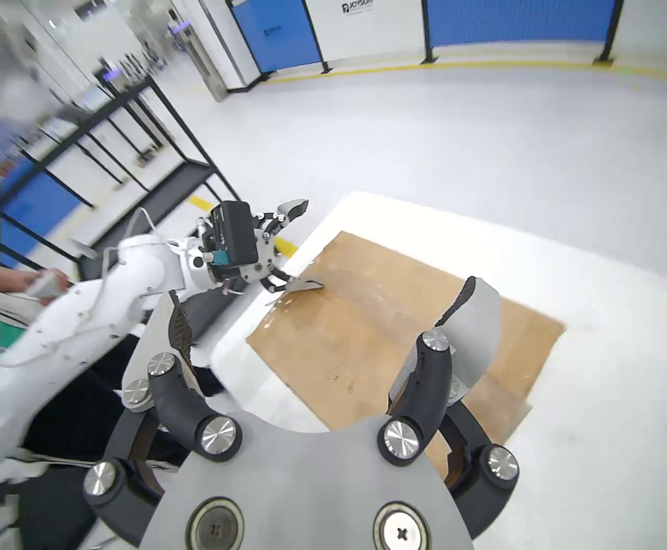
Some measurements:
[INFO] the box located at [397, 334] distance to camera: 31cm
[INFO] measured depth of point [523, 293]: 42cm
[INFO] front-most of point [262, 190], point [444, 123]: point [444, 123]
